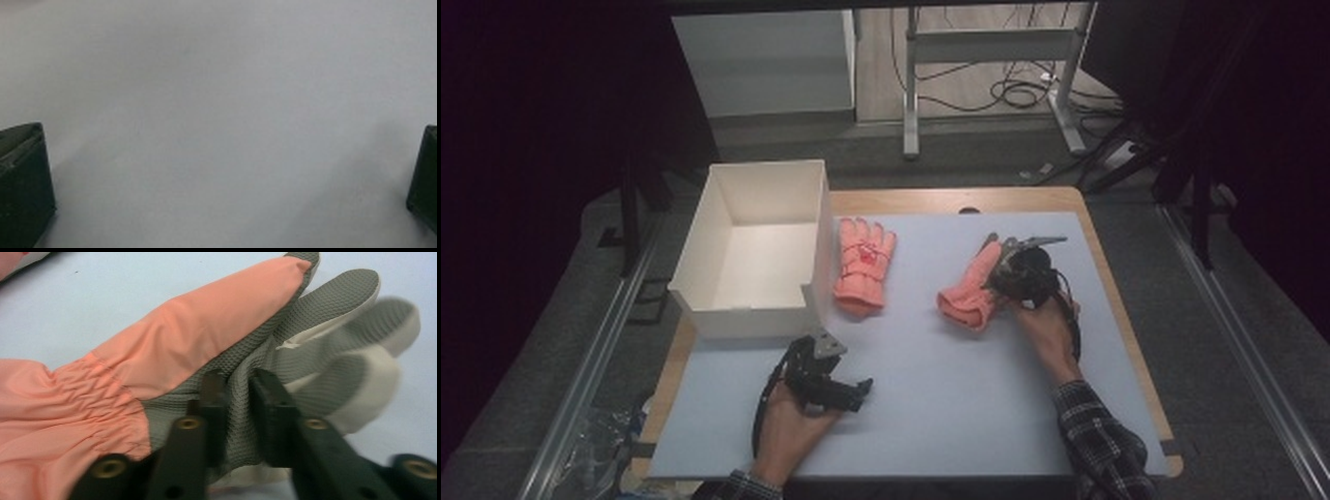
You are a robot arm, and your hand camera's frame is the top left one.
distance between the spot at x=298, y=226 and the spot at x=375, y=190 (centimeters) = 2.4
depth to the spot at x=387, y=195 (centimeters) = 10.0
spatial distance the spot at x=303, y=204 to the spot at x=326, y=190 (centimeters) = 0.8
